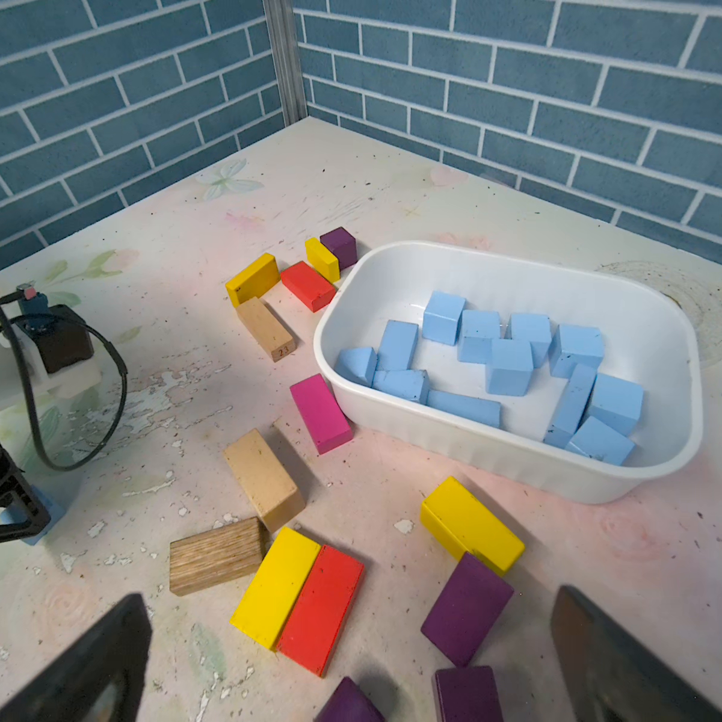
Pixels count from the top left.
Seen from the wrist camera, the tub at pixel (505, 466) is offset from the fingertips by 10.8 cm to the right.
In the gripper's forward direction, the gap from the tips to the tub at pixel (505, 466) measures 15.5 cm.
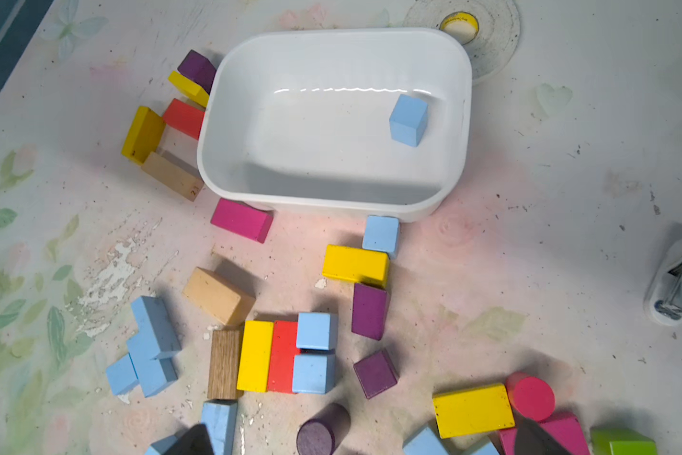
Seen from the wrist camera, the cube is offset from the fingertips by 4.9 cm to the right.
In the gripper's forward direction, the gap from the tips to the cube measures 26.9 cm.
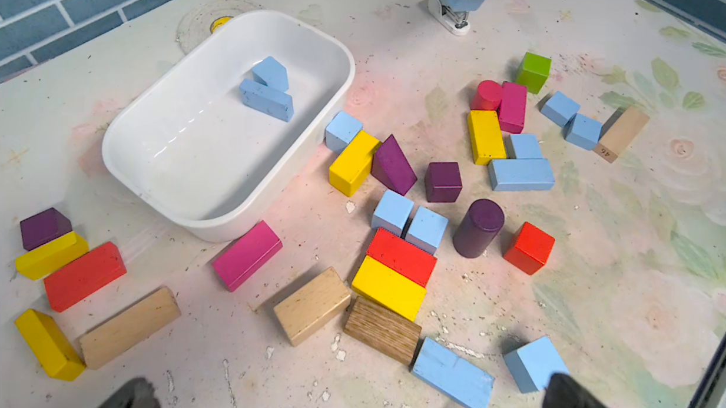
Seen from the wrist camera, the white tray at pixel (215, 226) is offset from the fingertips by 10.7 cm to the left.
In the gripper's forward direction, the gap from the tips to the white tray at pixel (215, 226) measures 20.2 cm.
